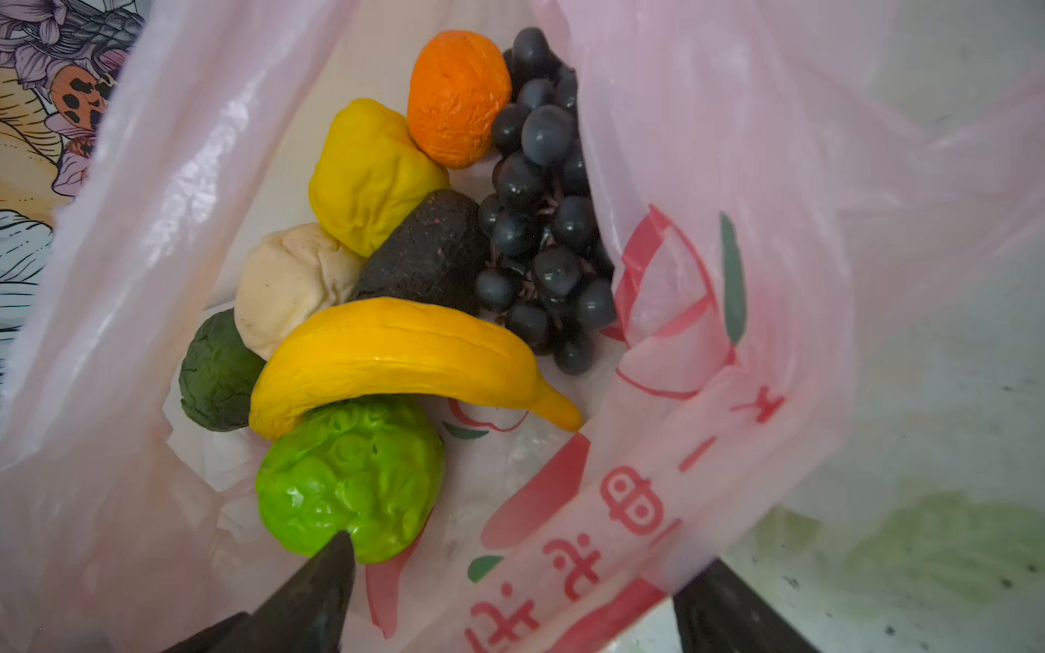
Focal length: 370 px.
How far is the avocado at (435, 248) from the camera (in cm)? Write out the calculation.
Real size ≈ 4.7 cm
Edge pixels: (385, 242), (488, 255)
Apparent size = √((488 - 385)² + (255 - 242)²) = 104 px
Distance = focal length · real size / apparent size = 370 · 4.7 / 104 = 16.7 cm
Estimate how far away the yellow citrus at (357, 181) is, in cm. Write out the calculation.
Real size ≈ 6.2 cm
Edge pixels: (316, 217), (410, 135)
Apparent size = √((410 - 316)² + (217 - 135)²) = 125 px
Distance = focal length · real size / apparent size = 370 · 6.2 / 125 = 18.4 cm
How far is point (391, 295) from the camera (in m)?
0.156
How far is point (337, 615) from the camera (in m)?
0.083
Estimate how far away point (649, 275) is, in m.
0.107
